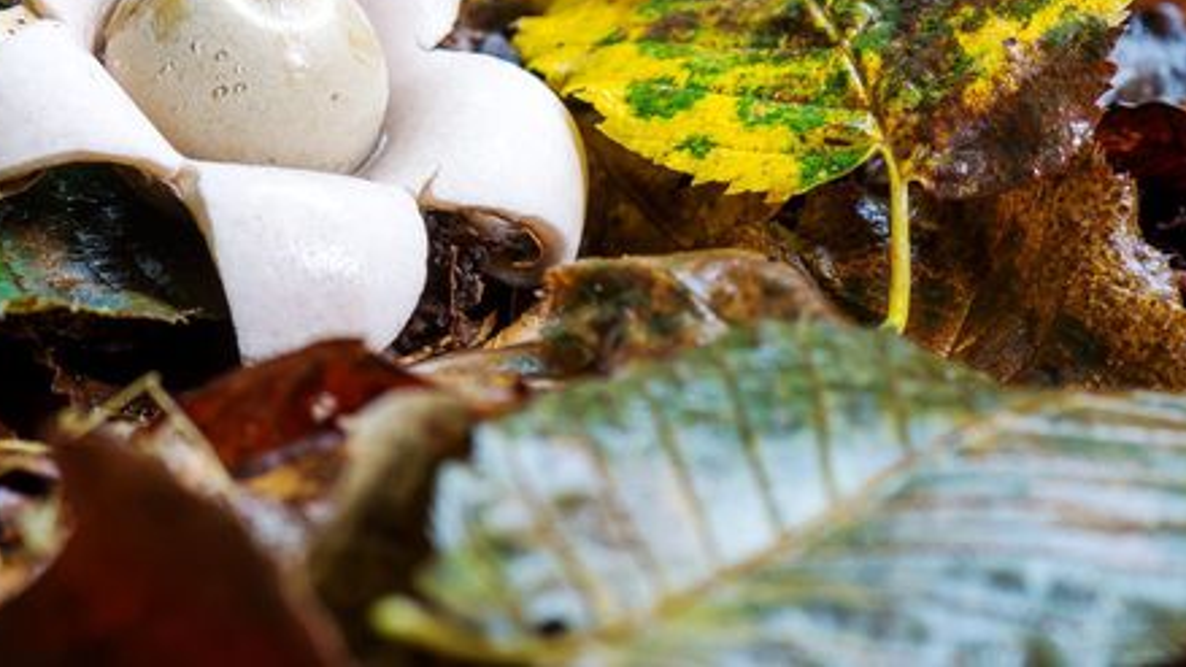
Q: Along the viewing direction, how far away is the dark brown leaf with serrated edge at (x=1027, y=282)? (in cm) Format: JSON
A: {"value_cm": 21.0}
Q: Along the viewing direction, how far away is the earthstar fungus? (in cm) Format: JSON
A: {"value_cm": 20.1}
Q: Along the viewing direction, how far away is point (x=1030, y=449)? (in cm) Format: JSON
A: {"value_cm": 17.4}
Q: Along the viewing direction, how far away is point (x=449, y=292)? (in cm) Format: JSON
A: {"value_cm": 21.2}
